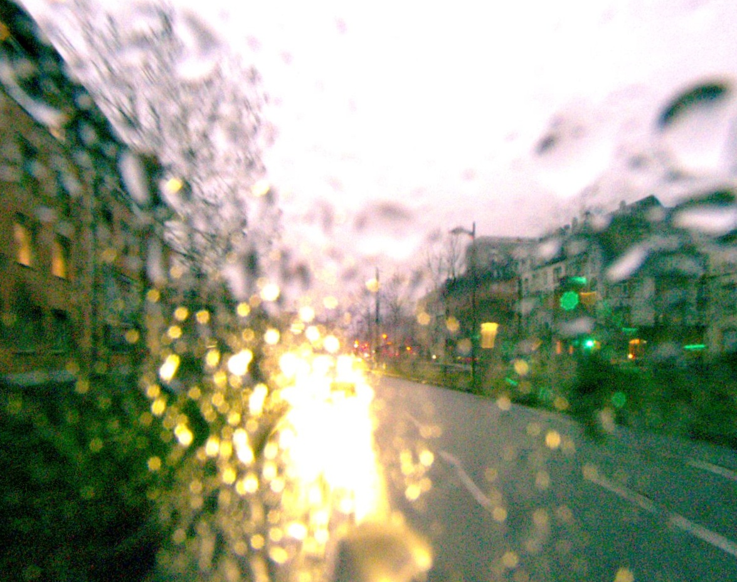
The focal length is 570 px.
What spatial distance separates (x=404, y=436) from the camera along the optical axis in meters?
10.3

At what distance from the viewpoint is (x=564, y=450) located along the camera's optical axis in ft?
28.0

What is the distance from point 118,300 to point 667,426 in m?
32.3

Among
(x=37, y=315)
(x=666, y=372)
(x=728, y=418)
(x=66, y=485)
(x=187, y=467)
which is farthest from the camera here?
(x=666, y=372)

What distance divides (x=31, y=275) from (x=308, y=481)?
20405 mm

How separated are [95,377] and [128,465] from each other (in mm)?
24839

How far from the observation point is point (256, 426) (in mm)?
11826

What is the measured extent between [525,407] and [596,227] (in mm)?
5458

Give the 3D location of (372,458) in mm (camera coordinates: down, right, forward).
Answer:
(2494, 48, 8266)

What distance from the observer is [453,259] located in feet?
95.3

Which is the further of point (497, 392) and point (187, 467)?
point (497, 392)

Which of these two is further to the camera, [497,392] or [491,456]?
[497,392]

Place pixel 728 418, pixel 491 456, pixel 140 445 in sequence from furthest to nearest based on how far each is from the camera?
pixel 728 418, pixel 140 445, pixel 491 456

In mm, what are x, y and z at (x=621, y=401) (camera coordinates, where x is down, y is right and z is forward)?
(2542, 5684, 13102)

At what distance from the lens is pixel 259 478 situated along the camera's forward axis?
7526 millimetres

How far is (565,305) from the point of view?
82.4 metres

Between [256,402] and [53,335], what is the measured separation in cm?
1338

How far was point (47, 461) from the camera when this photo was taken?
24.3ft

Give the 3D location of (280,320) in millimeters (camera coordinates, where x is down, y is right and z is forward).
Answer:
(2880, -8258, 52289)

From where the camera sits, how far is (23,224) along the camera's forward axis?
74.4 ft

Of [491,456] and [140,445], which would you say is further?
[140,445]

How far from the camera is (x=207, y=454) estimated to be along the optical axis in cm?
820

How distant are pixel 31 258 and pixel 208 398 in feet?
38.4
